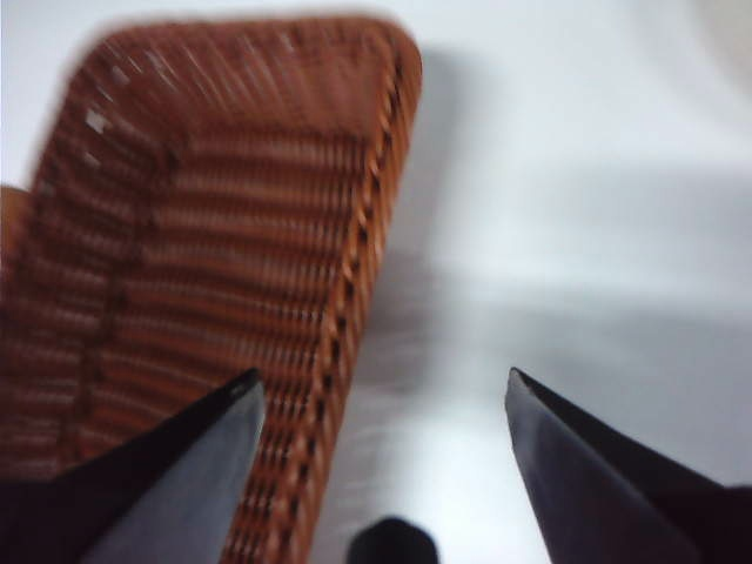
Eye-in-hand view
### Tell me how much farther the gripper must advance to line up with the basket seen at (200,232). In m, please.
About 0.169m along the axis.

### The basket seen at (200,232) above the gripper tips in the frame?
Yes.

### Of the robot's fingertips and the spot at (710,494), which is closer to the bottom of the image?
The spot at (710,494) is closer to the bottom edge than the robot's fingertips.

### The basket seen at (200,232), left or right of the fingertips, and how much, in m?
Looks like 0.102m left.

